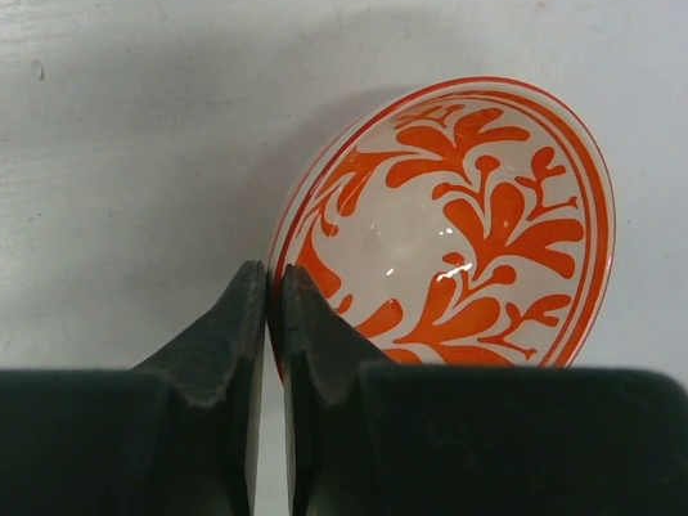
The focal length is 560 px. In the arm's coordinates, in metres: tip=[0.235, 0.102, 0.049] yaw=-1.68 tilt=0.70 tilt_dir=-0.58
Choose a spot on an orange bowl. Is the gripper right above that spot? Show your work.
Orange bowl: pixel (475, 233)
Where the gripper would land: (226, 227)
Offset right in the image ≈ 0.077 m
Offset up in the image ≈ -0.001 m
Image right, in the arm's axes = (cos(yaw), sin(yaw)) = (cos(-1.68), sin(-1.68)) = (-0.109, -0.994)
Image up, in the arm's axes = (-sin(yaw), cos(yaw)) = (0.994, -0.109)
Move = offset right × image right + offset up × image up = 0.077 × (-0.109, -0.994) + (-0.001) × (0.994, -0.109) = (-0.009, -0.076) m
Target = tip + move = (0.235, 0.102) + (-0.009, -0.076) = (0.226, 0.026) m
Distance to move = √((-0.009)² + (-0.076)²) = 0.077 m
Lined up (within 0.02 m)? 0.077 ≥ 0.02, so no
